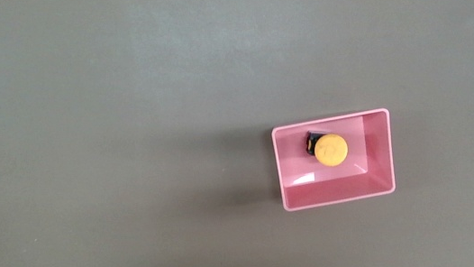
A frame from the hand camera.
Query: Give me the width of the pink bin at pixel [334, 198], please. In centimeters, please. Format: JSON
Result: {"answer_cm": 15}
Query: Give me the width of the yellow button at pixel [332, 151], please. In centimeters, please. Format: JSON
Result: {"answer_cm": 4}
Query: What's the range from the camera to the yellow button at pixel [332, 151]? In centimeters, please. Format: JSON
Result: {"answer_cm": 41}
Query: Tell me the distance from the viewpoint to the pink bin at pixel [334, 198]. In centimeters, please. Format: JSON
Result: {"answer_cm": 45}
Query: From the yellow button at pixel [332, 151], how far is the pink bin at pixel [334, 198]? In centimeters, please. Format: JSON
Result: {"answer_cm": 7}
